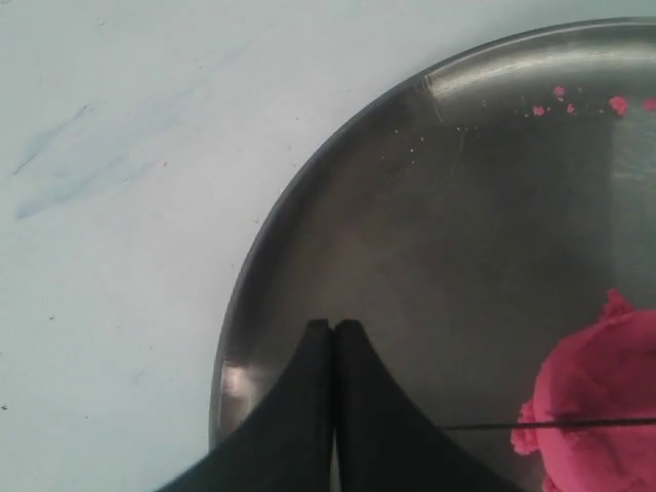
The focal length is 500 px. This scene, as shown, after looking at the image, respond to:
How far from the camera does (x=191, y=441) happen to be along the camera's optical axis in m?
0.19

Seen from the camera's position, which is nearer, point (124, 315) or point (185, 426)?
point (185, 426)

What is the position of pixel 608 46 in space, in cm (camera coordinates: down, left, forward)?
(-6.8, -10.8, 19.6)

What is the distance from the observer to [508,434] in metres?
0.16

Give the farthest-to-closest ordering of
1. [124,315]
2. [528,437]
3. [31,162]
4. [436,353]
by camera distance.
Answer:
[31,162] → [124,315] → [436,353] → [528,437]

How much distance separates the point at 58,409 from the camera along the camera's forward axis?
0.21 meters

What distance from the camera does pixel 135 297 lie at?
225mm

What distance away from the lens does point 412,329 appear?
0.18m

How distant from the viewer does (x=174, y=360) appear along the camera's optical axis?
20.7 cm

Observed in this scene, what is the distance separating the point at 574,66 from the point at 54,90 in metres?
0.28

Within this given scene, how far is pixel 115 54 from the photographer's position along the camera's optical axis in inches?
11.81

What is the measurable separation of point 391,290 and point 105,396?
0.12 metres

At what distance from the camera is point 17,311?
23.8 cm

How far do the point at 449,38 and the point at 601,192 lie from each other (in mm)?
102

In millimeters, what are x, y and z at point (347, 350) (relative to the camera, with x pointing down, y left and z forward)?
(25, -4, 98)

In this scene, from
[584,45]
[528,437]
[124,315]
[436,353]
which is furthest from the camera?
[124,315]

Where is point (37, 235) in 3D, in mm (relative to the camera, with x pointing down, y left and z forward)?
(6, 145, 254)

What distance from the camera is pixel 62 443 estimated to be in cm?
20.4

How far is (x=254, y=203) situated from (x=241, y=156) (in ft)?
0.09

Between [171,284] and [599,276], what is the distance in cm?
16.8

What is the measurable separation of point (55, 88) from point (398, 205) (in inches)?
8.76

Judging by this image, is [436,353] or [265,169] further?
[265,169]

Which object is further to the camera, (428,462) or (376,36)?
(376,36)
